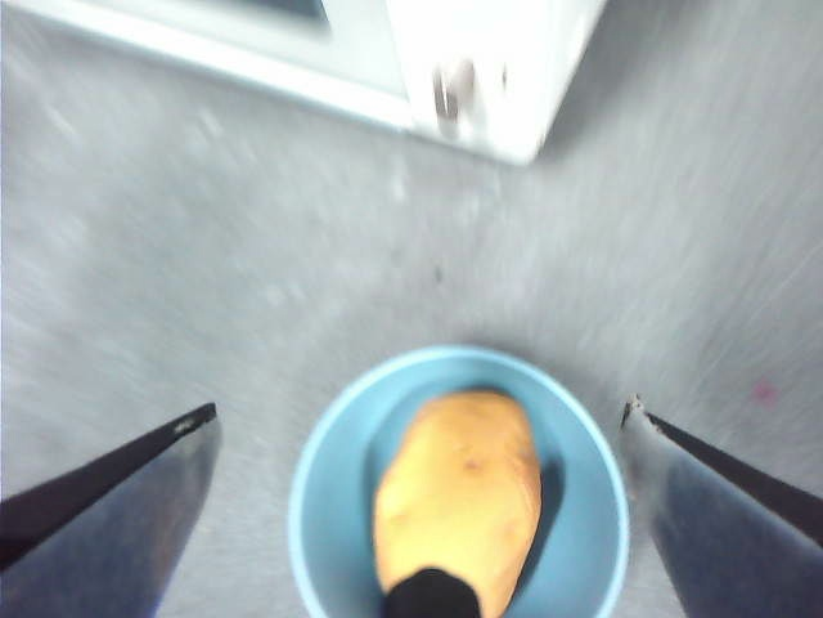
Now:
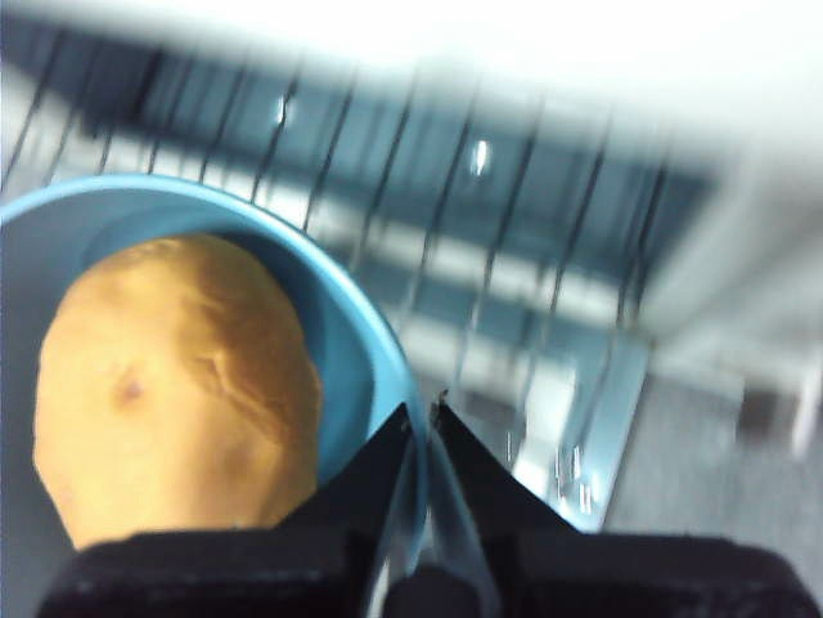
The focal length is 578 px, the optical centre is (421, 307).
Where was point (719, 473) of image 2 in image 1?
[467, 239]
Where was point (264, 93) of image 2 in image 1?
out of view
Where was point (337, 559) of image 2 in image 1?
on the gripper
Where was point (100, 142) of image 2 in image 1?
out of view
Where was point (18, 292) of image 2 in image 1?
out of view
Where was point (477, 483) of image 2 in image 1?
on the gripper
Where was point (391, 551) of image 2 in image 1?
on the gripper
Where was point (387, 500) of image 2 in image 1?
on the gripper
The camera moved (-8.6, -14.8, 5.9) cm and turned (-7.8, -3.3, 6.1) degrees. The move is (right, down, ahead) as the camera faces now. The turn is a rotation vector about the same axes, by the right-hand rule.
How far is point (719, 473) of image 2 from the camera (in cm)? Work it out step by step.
Match in image 1: (467, 239)
Lens distortion: small
Without the rotation = (467, 239) rotated by (7.8, 3.3, -6.1) degrees = (490, 150)
Shift in y = 150 − 473 = -323 px
Pixels from centre = 150 − 307 = -157 px
Depth = (focal length × move down − pixels from centre × move ahead) / shift = (578 × (-14.8) − (-157) × 5.9) / (-323) = (-8554.4 − (-926.3)) / (-323) = -7628.1 / (-323) = 23.6 cm
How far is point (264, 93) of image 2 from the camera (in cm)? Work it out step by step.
Match in image 1: out of view, so can't triangulate
Depth by eye ≈ 29.0 cm
